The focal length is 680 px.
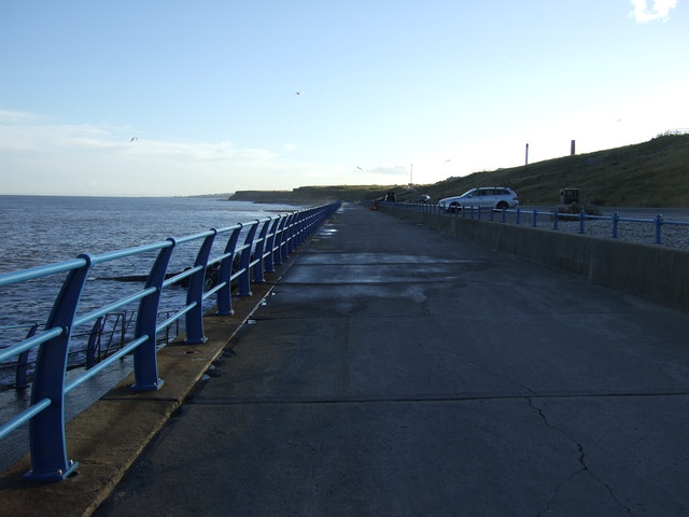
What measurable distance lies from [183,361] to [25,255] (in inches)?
1493

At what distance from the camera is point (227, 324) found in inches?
330

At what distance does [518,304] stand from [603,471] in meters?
6.18

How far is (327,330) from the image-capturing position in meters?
8.30

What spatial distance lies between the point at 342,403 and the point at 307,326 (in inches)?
128

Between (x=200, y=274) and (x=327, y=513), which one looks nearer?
(x=327, y=513)

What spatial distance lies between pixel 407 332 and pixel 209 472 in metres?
4.37

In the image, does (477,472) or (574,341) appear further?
(574,341)

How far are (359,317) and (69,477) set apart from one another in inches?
224

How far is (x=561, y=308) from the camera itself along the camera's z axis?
31.8 feet

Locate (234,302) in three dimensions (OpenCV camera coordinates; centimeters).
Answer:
(-168, 66, 1028)

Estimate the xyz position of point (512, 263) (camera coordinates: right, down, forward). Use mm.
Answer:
(4142, 119, 16641)

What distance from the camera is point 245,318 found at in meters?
9.01

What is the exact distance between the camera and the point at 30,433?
147 inches

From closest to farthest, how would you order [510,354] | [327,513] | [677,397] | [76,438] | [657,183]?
[327,513]
[76,438]
[677,397]
[510,354]
[657,183]

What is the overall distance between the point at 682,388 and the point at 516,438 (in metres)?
2.03

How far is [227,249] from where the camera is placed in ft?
28.7

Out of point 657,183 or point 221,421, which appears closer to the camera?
point 221,421

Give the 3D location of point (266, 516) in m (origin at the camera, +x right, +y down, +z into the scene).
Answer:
(-0.40, 1.32, 3.47)

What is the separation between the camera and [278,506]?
3.58 meters

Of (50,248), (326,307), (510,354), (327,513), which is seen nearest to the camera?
(327,513)

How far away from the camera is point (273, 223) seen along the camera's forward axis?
595 inches

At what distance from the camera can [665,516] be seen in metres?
3.44
